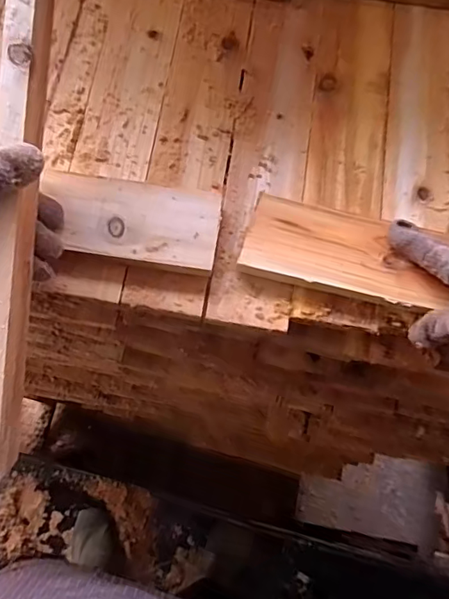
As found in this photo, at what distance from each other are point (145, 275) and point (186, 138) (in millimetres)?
144

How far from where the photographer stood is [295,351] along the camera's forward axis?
1.777 ft

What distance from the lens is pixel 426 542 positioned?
1931mm

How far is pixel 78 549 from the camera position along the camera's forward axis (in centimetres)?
108.5

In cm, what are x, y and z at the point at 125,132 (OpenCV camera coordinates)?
(-9.7, -16.1, 48.8)

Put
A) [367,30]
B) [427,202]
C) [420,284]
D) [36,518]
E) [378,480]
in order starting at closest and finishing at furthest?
[420,284], [427,202], [367,30], [36,518], [378,480]

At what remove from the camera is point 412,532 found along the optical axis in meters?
1.97

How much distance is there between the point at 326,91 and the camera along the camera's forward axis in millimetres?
521

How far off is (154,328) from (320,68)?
313 mm

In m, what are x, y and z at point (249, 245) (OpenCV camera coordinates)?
(0.019, -0.047, 0.444)

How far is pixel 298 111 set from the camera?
0.51 metres

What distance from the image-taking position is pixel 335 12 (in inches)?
21.48

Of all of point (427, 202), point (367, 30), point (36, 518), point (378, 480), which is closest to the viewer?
point (427, 202)

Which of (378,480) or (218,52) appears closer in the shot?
(218,52)

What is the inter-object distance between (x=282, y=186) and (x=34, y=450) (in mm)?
1610

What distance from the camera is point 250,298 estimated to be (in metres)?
0.45

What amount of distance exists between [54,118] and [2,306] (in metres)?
0.23

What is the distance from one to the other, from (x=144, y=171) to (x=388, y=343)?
0.28m

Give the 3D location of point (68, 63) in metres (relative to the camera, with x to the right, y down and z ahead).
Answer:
(-0.157, -0.236, 0.503)

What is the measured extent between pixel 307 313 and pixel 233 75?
0.25 meters

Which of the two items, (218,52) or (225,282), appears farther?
(218,52)

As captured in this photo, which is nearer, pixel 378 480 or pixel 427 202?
pixel 427 202

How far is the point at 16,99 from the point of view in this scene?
33.5 cm
